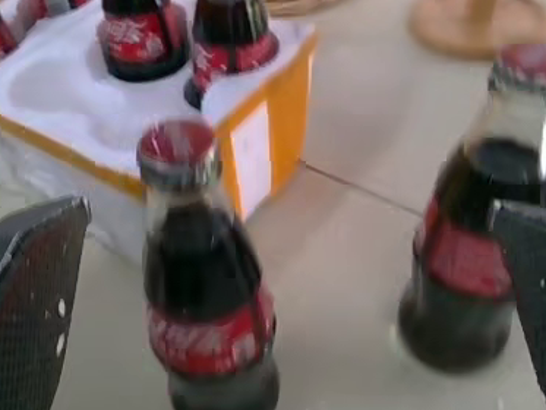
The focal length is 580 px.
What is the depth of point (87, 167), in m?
0.311
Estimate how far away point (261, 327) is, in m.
0.240
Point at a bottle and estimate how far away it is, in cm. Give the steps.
Position in the image: (210, 302)
Edge pixels: (145, 285), (261, 275)
Size in pixels = √((261 − 145)² + (285 − 275)²) = 116 px
Real size ≈ 4.6 cm
Depth = focal length × real size ÷ size in pixels = 580 × 4.6 ÷ 116 = 23.0 cm
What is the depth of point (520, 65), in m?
0.209
